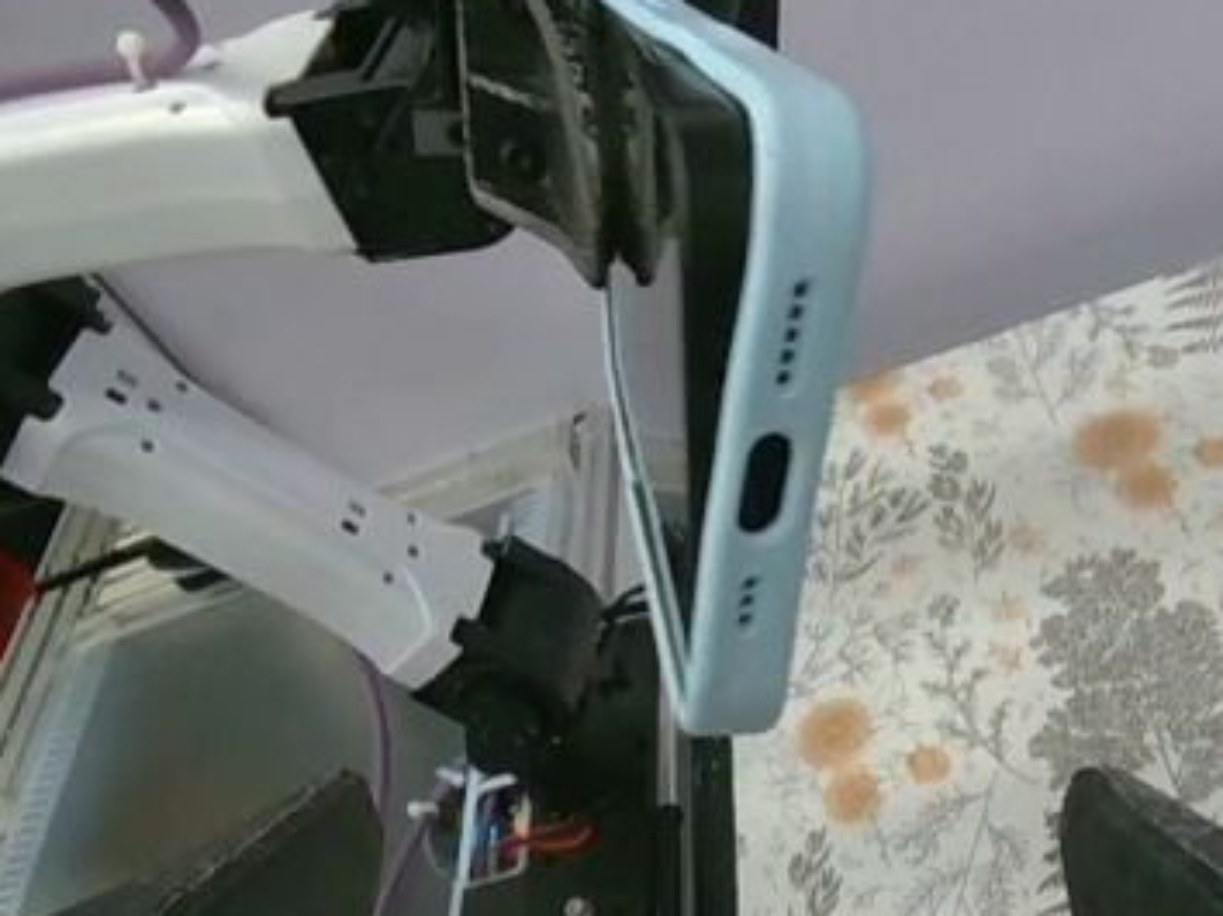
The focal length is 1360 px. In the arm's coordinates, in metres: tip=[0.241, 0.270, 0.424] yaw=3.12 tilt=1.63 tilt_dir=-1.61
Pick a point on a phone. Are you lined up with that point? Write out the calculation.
Phone: at (768, 153)
Going straight down, the gripper lands: below the picture
Gap right in the picture ≈ 0.027 m
Gap up in the picture ≈ 0.030 m
Picture right, in the arm's axes = (cos(yaw), sin(yaw)) = (cos(3.12), sin(3.12)) = (-1.000, 0.022)
Picture up, in the arm's axes = (-sin(yaw), cos(yaw)) = (-0.022, -1.000)
Move = gap right × picture right + gap up × picture up = 0.027 × (-1.000, 0.022) + 0.030 × (-0.022, -1.000) = (-0.028, -0.029) m
Goal = tip + move = (0.241, 0.270) + (-0.028, -0.029) = (0.213, 0.241) m
Length of the move = √((-0.028)² + (-0.029)²) = 0.040 m
Lined up (within 0.02 m)? 0.040 ≥ 0.02, so no
